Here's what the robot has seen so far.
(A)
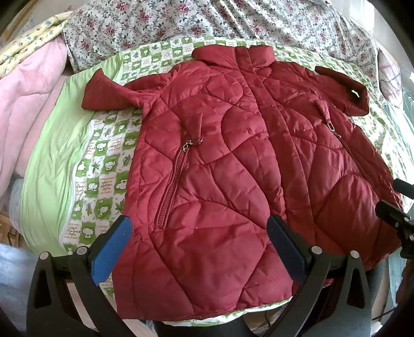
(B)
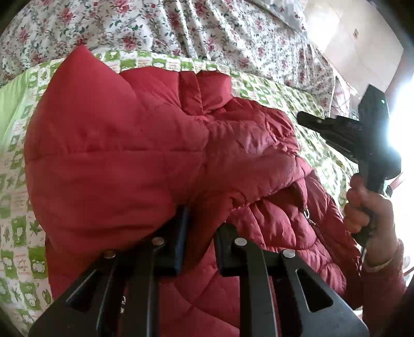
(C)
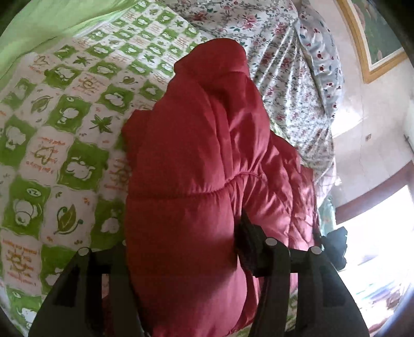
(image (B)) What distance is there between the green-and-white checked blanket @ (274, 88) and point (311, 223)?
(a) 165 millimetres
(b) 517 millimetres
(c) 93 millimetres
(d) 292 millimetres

b

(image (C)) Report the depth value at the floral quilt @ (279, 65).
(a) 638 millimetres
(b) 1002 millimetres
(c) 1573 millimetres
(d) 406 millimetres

d

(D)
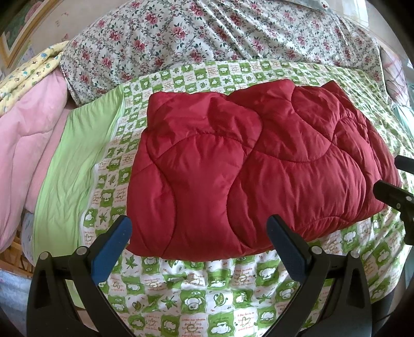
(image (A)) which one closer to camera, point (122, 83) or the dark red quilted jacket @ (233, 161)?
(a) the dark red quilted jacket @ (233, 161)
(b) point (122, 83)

a

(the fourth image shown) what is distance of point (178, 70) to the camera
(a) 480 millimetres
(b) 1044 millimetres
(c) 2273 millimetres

a

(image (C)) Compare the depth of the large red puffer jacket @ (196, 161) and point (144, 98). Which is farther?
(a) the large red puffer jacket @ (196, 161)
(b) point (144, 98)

b

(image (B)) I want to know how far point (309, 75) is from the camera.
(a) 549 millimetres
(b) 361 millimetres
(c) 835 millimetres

a

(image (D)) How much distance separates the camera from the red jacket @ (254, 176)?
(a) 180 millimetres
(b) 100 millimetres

a

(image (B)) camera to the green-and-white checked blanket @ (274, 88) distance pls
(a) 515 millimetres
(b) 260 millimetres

a

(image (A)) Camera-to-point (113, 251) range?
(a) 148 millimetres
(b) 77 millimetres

b

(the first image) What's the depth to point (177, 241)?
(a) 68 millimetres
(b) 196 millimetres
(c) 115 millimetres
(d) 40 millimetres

b

